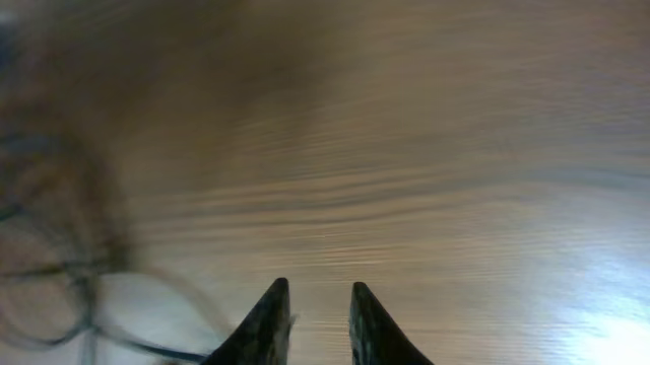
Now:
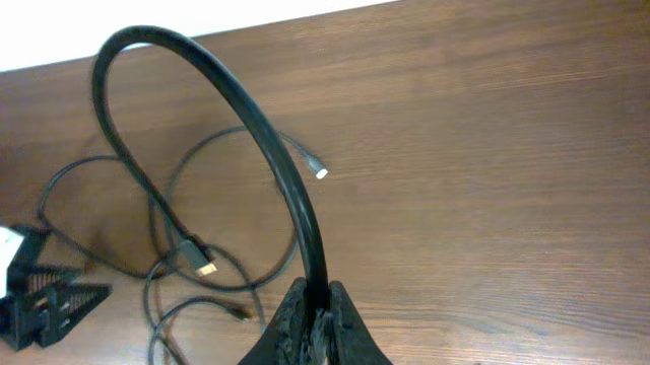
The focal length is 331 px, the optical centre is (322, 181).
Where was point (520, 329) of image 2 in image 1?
out of view
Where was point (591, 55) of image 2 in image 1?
out of view
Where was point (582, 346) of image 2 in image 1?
out of view
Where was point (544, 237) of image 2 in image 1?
out of view
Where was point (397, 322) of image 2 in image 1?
[420, 204]
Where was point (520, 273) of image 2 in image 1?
out of view
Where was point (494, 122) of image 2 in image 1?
out of view
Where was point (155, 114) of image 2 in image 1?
out of view
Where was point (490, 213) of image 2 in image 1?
out of view
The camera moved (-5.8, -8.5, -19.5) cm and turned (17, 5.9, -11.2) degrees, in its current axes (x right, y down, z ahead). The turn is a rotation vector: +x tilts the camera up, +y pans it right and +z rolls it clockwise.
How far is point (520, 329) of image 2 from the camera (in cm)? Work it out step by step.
Same point in image 1: out of view, so can't triangulate
Depth ≈ 34.6 cm
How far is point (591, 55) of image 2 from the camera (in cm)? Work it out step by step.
Same point in image 1: out of view, so can't triangulate
Depth ≈ 38.6 cm
